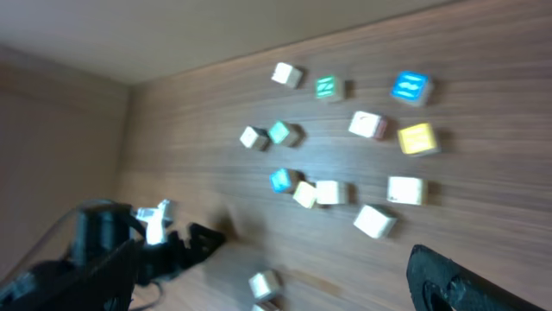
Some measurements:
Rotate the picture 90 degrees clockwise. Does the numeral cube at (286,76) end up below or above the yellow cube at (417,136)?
Above
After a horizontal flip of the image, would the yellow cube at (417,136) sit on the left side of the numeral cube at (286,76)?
Yes
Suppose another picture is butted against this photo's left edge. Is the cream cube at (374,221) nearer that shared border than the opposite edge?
No
